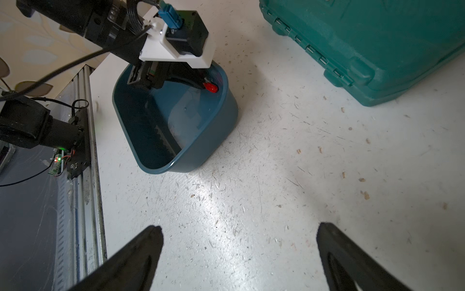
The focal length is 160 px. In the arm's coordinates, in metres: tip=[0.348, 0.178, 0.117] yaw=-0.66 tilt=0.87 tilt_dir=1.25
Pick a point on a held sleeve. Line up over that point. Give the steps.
Held sleeve: pixel (210, 88)
Going straight down, the gripper lands at: (271, 220)
Error right in the image: about -0.080 m
Error up in the image: about 0.180 m
Image right, in the arm's axes = (cos(yaw), sin(yaw)) = (cos(-0.66), sin(-0.66)) = (0.790, -0.613)
Image up, in the arm's axes = (-sin(yaw), cos(yaw)) = (0.613, 0.790)
Move = error right * image right + error up * image up = -0.080 * (0.790, -0.613) + 0.180 * (0.613, 0.790) = (0.047, 0.191) m
Goal = tip + move = (0.348, 0.178) + (0.047, 0.191) = (0.395, 0.369) m
Length of the move = sqrt(0.047^2 + 0.191^2) = 0.197 m
Lined up before the move (within 0.02 m)? 0.197 >= 0.02, so no
